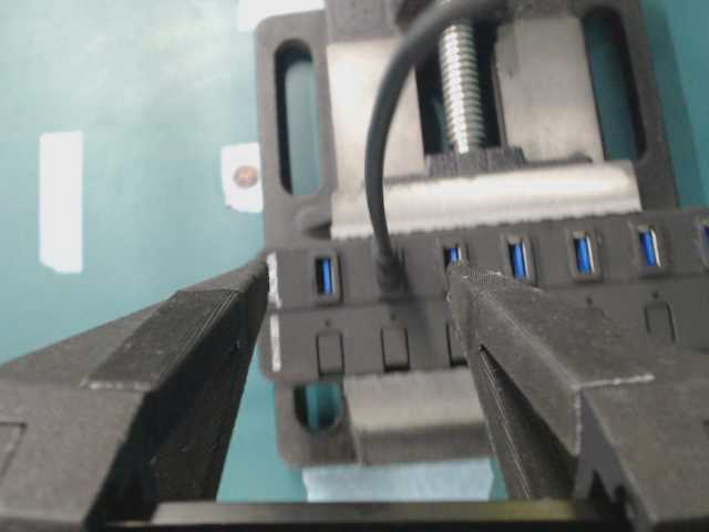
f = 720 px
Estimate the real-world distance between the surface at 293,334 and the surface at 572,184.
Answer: About 0.103 metres.
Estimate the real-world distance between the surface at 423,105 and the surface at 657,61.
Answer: About 0.099 metres.
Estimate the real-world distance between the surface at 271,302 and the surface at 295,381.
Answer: About 0.027 metres.
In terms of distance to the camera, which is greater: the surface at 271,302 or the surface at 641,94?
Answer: The surface at 641,94.
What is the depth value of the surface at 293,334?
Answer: About 0.229 metres.
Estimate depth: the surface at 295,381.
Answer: About 0.228 metres.
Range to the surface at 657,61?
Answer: About 0.300 metres.
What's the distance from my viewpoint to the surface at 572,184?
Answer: About 0.235 metres.
